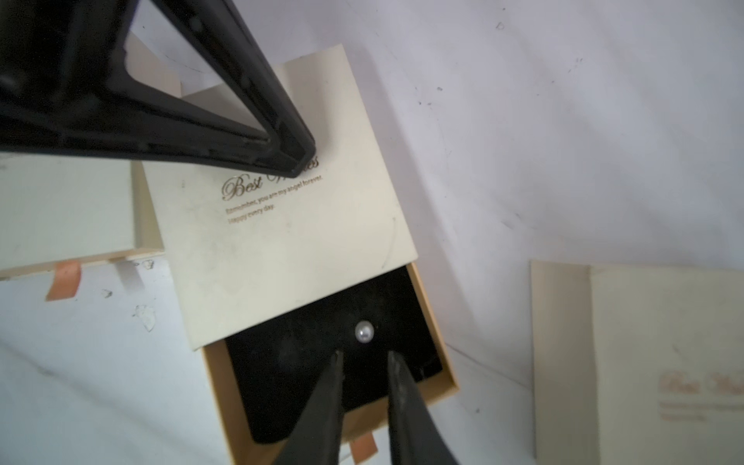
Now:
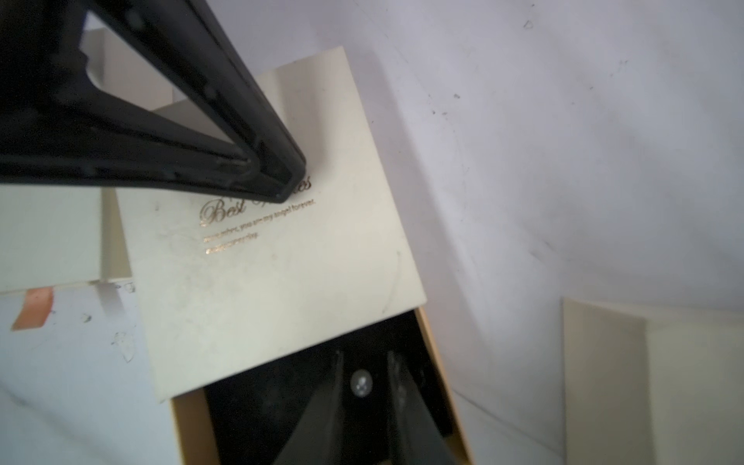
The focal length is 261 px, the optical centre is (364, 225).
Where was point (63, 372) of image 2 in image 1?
[88, 342]
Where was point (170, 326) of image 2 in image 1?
[199, 286]
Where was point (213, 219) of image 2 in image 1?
[234, 193]
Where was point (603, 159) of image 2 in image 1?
[562, 143]
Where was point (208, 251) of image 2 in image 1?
[231, 221]
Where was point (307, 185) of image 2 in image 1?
[315, 164]
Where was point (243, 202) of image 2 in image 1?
[260, 179]
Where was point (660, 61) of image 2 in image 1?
[609, 59]
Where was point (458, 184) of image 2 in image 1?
[442, 165]
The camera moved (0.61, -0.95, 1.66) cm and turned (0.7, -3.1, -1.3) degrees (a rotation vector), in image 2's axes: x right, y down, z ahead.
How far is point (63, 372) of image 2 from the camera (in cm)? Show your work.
Match in image 1: (88, 342)
Lens distortion: small, but non-square pixels can throw off triangulation
Depth ≈ 11.7 cm
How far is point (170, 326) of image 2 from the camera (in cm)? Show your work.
Match in image 1: (199, 286)
Lens distortion: small
Corrected for the turn = (199, 286) rotated by (-0.7, 3.1, 1.3) degrees = (216, 284)
Shift in x = 216 - 170 = 46 px
Pixels from centre = 216 - 364 = -148 px
Depth = (focal length * move right - pixels from centre * move ahead) / shift = (261 * 0.61 - (-148) * 1.66) / 46 = (159.21 - (-245.68)) / 46 = 404.89 / 46 = 8.8 cm
